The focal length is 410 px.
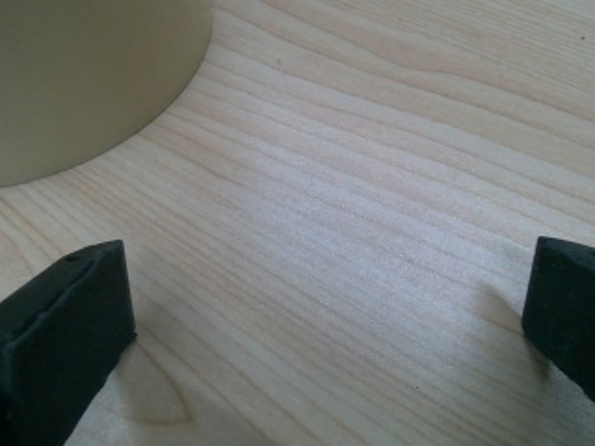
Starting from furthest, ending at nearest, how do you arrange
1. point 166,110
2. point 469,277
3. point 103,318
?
point 166,110, point 469,277, point 103,318

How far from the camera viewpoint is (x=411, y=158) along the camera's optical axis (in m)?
0.12

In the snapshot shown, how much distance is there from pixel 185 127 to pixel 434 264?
82 mm

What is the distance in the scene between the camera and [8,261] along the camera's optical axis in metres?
0.10

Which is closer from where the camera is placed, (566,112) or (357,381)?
(357,381)

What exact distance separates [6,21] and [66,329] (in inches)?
2.51

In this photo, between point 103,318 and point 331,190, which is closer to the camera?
point 103,318

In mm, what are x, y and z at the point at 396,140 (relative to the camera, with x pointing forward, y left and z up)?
(121, -30, 25)

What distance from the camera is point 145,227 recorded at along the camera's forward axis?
10.7 centimetres

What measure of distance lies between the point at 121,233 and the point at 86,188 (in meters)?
0.02

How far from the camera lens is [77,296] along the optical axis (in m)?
0.06

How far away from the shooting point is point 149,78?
0.11 meters

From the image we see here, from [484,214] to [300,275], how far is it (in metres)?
0.05

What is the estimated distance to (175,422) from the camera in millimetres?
86

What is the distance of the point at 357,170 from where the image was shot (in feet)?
0.38

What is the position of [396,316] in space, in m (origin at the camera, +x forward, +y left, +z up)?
(0.097, -0.024, -0.023)

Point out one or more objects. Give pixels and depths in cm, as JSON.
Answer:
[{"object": "canister", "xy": [38, 84], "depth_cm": 9.2}]

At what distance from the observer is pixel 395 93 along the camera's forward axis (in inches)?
5.09
